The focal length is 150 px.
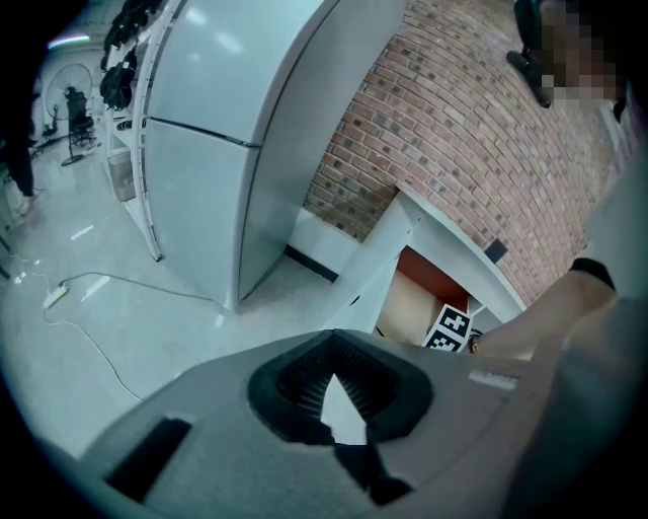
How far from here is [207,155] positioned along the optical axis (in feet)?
0.748

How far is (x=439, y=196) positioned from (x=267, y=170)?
802mm

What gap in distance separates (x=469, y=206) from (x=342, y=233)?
745mm

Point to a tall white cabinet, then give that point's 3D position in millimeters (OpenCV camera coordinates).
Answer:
(234, 133), at (-172, -222, 202)

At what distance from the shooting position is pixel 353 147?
66.5 centimetres

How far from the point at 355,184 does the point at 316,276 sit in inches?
24.58

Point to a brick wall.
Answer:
[457,133]

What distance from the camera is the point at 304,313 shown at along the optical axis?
0.805 metres

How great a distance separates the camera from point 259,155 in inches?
10.39

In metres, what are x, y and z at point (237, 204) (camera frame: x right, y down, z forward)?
(-0.195, -0.110, 0.283)

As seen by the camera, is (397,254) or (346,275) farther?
(346,275)

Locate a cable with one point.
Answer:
(95, 274)

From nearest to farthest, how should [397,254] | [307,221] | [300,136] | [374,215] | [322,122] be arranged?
[397,254]
[300,136]
[322,122]
[374,215]
[307,221]

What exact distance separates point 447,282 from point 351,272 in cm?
37.2

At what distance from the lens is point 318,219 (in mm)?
914

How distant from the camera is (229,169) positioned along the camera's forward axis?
0.241m

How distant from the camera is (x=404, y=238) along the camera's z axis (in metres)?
0.302

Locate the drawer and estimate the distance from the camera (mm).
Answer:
[415,303], 425 mm

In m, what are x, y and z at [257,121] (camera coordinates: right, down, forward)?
(-0.122, -0.229, 0.192)

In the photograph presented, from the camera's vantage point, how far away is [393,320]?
14.90 inches

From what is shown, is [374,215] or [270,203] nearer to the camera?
[270,203]
